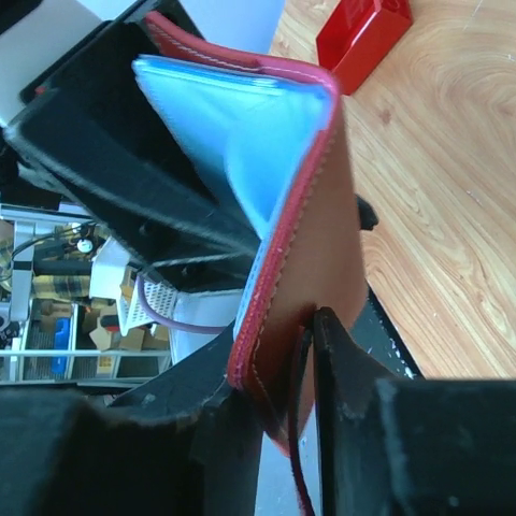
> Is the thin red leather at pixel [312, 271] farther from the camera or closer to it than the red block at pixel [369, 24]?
closer
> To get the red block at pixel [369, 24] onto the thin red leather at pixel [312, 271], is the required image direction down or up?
down
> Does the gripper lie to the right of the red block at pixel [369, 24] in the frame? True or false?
false
